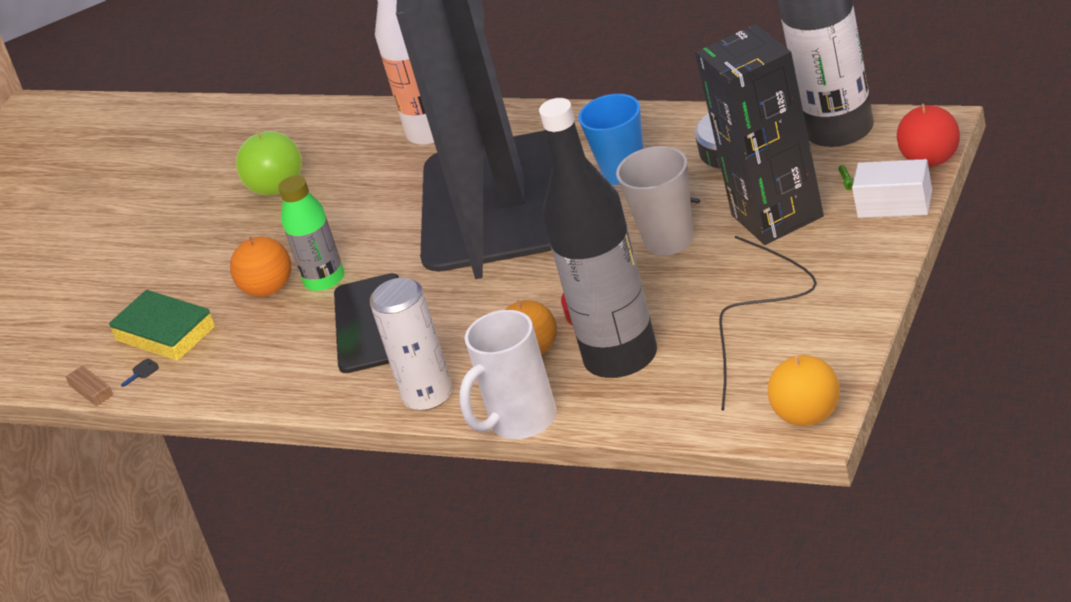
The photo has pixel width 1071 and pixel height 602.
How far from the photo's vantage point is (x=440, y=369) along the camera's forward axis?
2.69m

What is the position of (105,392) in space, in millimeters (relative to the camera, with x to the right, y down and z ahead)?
(-449, 96, 2843)

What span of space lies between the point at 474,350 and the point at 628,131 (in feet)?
1.36

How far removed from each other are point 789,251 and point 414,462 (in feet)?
4.70

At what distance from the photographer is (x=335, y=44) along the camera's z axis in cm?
514.2

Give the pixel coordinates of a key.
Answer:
(142, 370)

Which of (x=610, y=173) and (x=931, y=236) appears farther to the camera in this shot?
(x=610, y=173)

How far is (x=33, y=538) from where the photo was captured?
3.48 m

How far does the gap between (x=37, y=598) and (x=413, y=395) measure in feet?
3.27

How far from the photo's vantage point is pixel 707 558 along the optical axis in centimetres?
381.0

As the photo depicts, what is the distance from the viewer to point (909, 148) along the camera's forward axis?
282.0 cm

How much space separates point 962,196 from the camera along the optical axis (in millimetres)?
4333

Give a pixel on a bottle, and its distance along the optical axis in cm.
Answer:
[310,236], 287.4 cm

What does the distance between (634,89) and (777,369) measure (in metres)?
2.28

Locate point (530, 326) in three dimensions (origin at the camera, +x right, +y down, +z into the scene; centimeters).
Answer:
(-0.5, 2.4, 260.5)

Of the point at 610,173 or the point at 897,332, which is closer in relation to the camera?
the point at 897,332

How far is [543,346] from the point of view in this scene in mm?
2717

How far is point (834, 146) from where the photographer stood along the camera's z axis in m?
2.91

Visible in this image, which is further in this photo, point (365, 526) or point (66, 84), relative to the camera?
point (66, 84)
